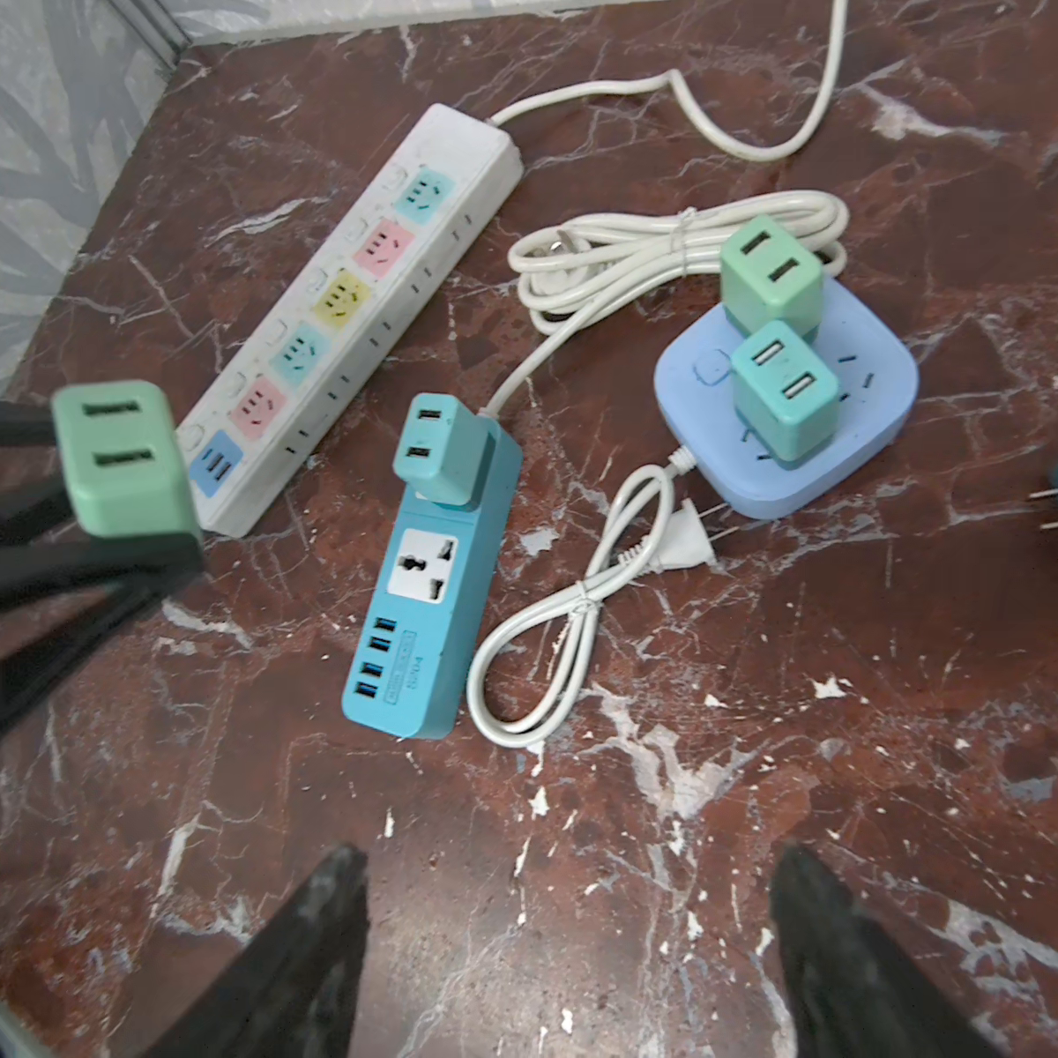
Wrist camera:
[request] If this photo were printed on thin paper and viewed from the front, which side would the light green adapter be on, left or right?
Options: right | left
[reply] right
[request] Which side of the blue power strip at pixel <435, 587>, left or right as the camera sees it, would you poke so that it slides farther from the light green adapter?
Options: right | left
[reply] right
[request] Which way in the image would the blue power strip at pixel <435, 587> need to slide to cover the pale blue socket block at pixel <865, 404>, right or left?
Options: left | right
[reply] right
[request] Sweeping upward from the bottom border of the picture, would the light green adapter be reached after the blue power strip at pixel <435, 587>?
Options: yes | no
[reply] yes
[request] If you cut out the pale blue socket block at pixel <865, 404> and the teal plug and pasted them in a row reversing their left-to-right order, which would be leftmost, the pale blue socket block at pixel <865, 404> or the teal plug?
Options: the pale blue socket block | the teal plug
[reply] the pale blue socket block
[request] Would rotating the camera to the right push the white power strip at pixel <361, 302> further from the centre of view?
Options: yes | no
[reply] yes
